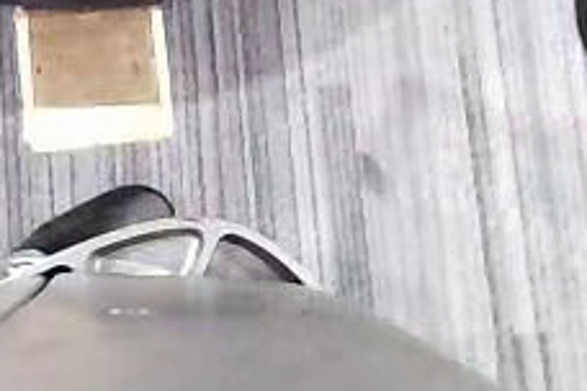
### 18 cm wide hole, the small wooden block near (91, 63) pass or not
yes

